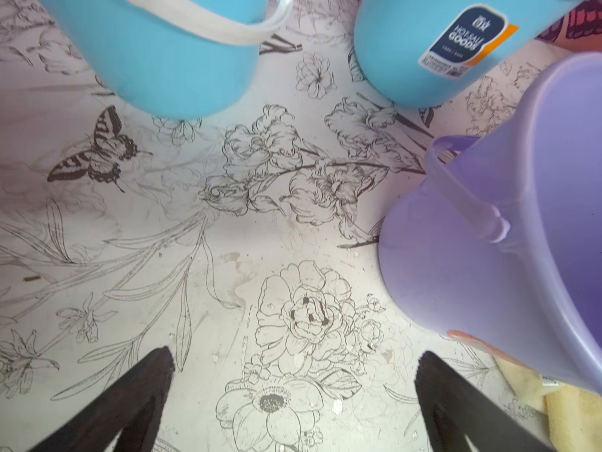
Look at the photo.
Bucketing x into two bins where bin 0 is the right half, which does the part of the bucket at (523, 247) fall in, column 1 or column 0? column 0
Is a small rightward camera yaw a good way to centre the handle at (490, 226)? yes
